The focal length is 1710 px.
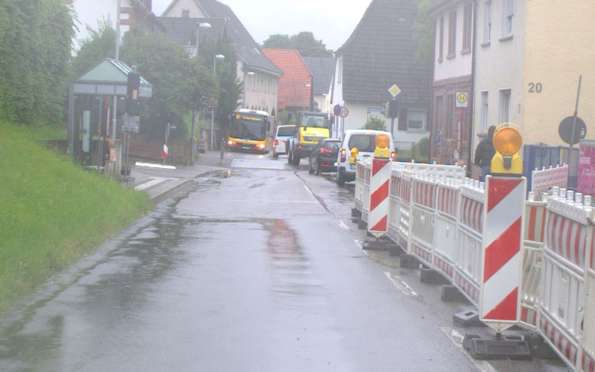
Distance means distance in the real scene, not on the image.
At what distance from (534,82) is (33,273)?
32.2 metres

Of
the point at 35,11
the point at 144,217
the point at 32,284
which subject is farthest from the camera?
the point at 35,11

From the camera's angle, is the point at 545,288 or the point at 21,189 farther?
the point at 21,189

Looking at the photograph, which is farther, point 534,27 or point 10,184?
point 534,27

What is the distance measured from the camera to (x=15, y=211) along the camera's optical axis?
2096 cm

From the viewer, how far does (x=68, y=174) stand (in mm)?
30226

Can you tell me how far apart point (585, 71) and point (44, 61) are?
14730 mm

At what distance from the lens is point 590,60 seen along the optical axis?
153 ft

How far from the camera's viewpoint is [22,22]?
126 feet

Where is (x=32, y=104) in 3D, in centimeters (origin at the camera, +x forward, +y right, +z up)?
(4515, -702, 213)

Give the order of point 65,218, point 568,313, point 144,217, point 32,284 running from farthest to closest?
point 144,217, point 65,218, point 32,284, point 568,313

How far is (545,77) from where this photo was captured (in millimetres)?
46768

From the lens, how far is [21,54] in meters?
41.8

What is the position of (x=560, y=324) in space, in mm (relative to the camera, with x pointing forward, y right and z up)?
(12073, 1854, -970)

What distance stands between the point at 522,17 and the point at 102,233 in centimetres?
3033

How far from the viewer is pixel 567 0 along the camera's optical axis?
46707mm

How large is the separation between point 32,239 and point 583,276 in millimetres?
7906

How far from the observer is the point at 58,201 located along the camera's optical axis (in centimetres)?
2540

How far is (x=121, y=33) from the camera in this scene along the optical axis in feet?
224

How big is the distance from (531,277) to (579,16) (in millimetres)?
35448

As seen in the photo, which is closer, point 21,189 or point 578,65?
point 21,189

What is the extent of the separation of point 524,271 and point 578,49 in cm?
3545

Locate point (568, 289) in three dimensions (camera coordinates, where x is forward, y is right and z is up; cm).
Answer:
(1172, 185, -70)
